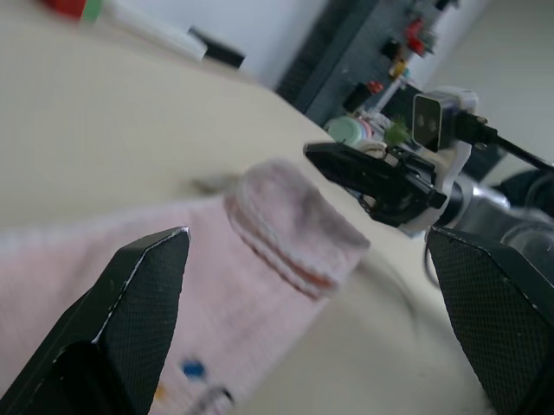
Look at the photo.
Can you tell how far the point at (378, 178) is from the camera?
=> It's about 0.267 m away.
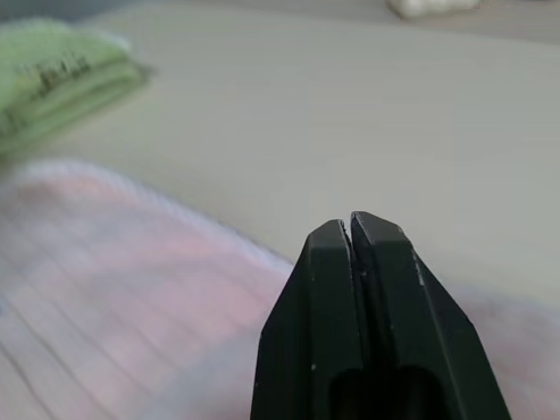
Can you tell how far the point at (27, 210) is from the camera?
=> It's about 0.272 m away.
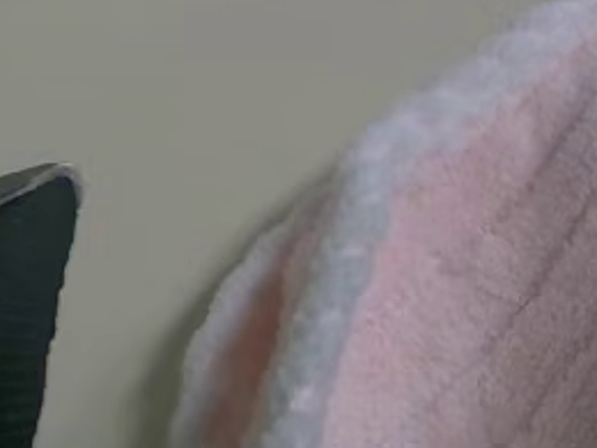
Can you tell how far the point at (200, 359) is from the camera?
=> It's about 0.109 m away.
